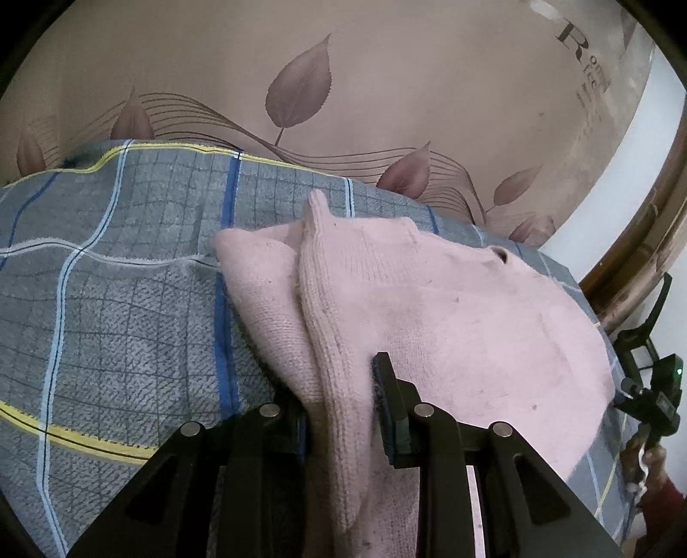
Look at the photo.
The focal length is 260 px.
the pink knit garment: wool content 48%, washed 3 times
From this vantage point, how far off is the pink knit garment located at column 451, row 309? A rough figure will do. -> Approx. 0.17 metres
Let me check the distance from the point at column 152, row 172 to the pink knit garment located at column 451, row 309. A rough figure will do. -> Approx. 0.24 metres
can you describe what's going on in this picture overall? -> a pale pink knit garment is laid out on a blue-grey checked fabric, with a black gripper reaching in from the bottom. behind it is a beige surface with a leaf pattern and some lettering. on the right there's a bit of white wall and someone's hand near another black device.
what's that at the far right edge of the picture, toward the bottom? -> it's a person's hand by a black device with a small green light.
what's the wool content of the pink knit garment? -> its wool content is 48%.
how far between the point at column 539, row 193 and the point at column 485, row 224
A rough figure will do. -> Approx. 0.11 metres
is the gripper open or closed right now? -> it's open
